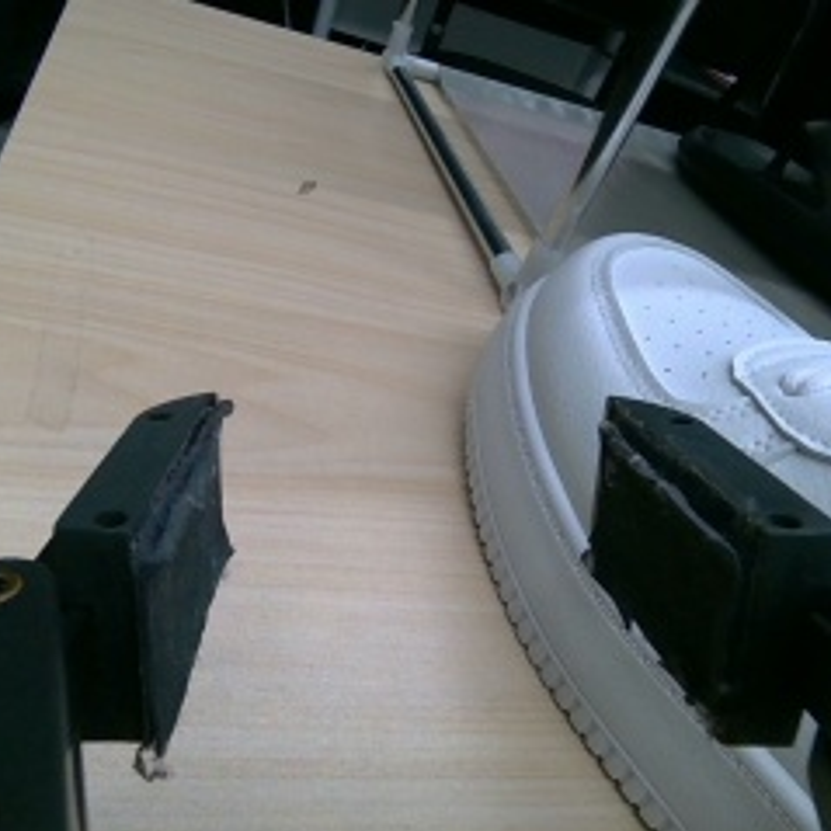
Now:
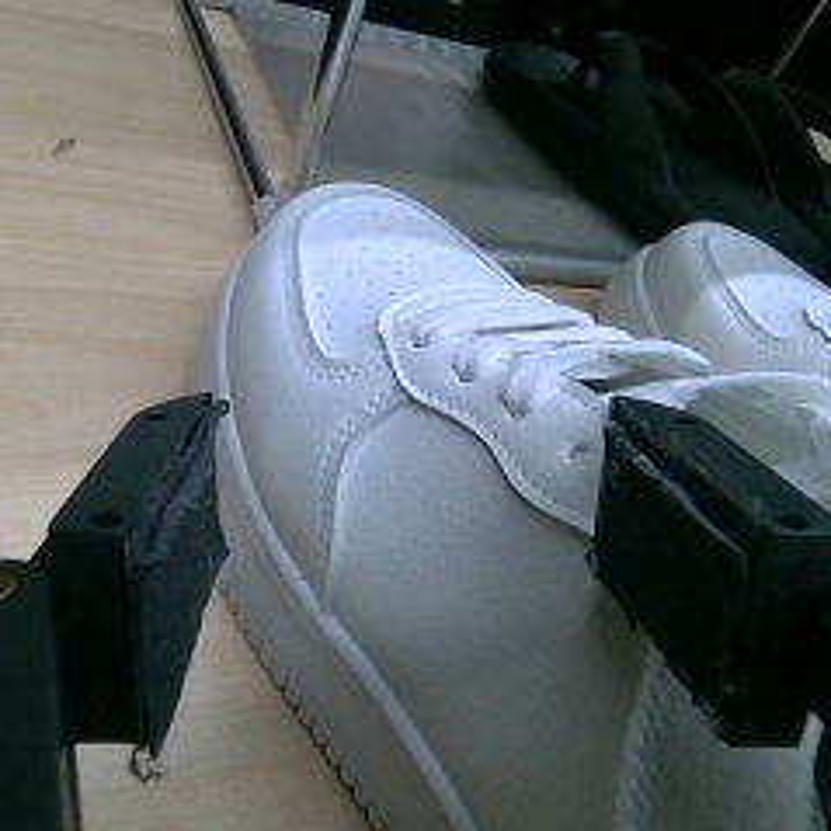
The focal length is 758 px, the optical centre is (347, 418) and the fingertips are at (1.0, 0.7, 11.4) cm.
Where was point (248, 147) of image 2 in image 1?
[477, 205]
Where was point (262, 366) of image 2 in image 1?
[591, 404]
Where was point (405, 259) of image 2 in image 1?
[724, 311]
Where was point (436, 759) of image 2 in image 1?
out of view
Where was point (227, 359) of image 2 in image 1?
[534, 396]
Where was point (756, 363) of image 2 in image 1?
out of view
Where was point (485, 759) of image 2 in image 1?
out of view
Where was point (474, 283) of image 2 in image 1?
[809, 341]
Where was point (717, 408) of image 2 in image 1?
out of view
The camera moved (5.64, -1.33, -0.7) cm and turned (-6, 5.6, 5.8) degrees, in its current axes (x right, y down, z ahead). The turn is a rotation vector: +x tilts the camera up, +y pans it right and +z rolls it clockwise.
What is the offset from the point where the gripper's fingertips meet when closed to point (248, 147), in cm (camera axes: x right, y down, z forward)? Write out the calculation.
In image 1: (477, 205)
Lens distortion: small
Without the rotation = (477, 205) rotated by (6, -5.6, -5.8) degrees = (378, 111)
Disparity in x = 378 - 248 = 130 px
Pixels from centre = 378 - 347 = 31 px
Depth = (focal length * move right - pixels from centre * move ahead) / disparity = (758 * 5.64 - 31 * (-0.7)) / 130 = (4275.12 - (-21.7)) / 130 = 4296.82 / 130 = 33.1 cm
Right of the camera = (x - centre x) * depth / focal length = (248 - 347) * 33.1 / 758 = -4.3 cm
Down from the camera = (y - centre y) * depth / focal length = (147 - 418) * 33.1 / 758 = -11.8 cm
Offset = (right, down, depth) - fingertips = (-4.3, -11.8, 33.1) - (1.0, 0.7, 11.4) = (-5.3, -12.5, 21.7) cm
If I closed now, would that point be between the fingertips? no
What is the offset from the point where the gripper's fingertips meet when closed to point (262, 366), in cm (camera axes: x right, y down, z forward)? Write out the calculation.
In image 1: (591, 404)
Lens distortion: small
Without the rotation = (591, 404) rotated by (6, -5.6, -5.8) degrees = (507, 305)
Disparity in x = 507 - 262 = 245 px
Pixels from centre = 507 - 347 = 160 px
Depth = (focal length * move right - pixels from centre * move ahead) / disparity = (758 * 5.64 - 160 * (-0.7)) / 245 = (4275.12 - (-112)) / 245 = 4387.12 / 245 = 17.9 cm
Right of the camera = (x - centre x) * depth / focal length = (262 - 347) * 17.9 / 758 = -2.0 cm
Down from the camera = (y - centre y) * depth / focal length = (366 - 418) * 17.9 / 758 = -1.2 cm
Offset = (right, down, depth) - fingertips = (-2.0, -1.2, 17.9) - (1.0, 0.7, 11.4) = (-3.0, -1.9, 6.5) cm
If I closed now, would that point be between the fingertips? no
